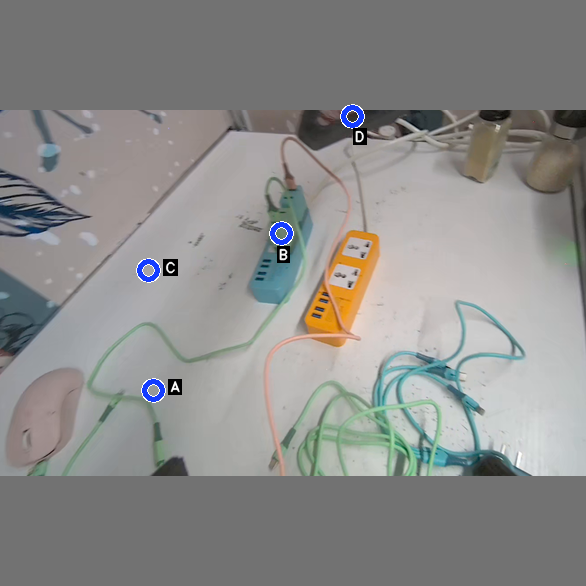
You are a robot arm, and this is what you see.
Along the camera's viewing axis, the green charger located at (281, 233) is 39.9 centimeters out.
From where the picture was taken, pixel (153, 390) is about 39.0 centimeters away.
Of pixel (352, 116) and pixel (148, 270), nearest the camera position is pixel (352, 116).
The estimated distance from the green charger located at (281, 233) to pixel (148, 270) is 25.9 centimeters.
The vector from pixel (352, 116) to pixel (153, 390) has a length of 36.1 centimeters.
